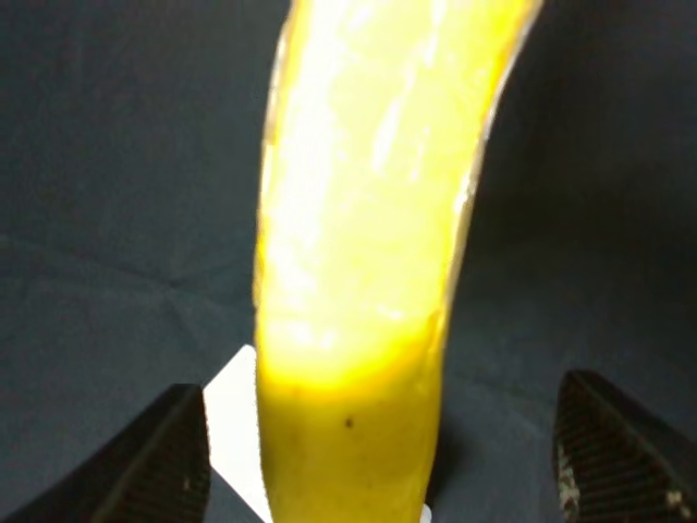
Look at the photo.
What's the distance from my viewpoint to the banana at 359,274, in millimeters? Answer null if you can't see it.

The distance from the camera to the banana at 359,274 is 92 millimeters.

